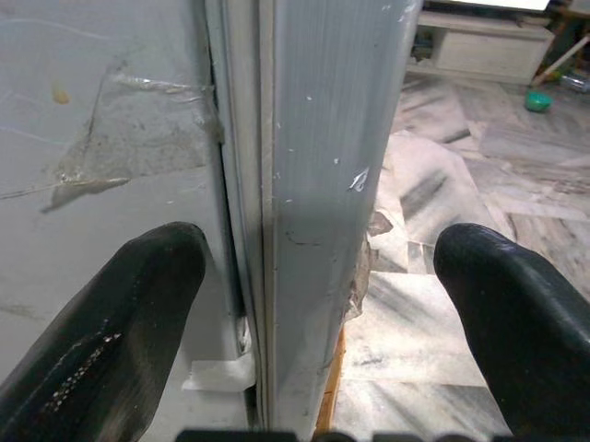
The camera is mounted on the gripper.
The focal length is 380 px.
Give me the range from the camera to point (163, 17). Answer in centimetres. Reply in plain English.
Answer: In this image, the depth of point (163, 17) is roughly 7.1 centimetres.
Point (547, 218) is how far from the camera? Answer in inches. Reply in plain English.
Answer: Point (547, 218) is at a depth of 49.2 inches.
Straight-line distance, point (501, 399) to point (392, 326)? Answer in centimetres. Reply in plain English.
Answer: The actual distance between point (501, 399) and point (392, 326) is close to 89.3 centimetres.
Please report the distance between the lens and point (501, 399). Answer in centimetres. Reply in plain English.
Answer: Point (501, 399) sits 7.3 centimetres from the camera.
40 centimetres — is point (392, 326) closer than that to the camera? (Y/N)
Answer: N.
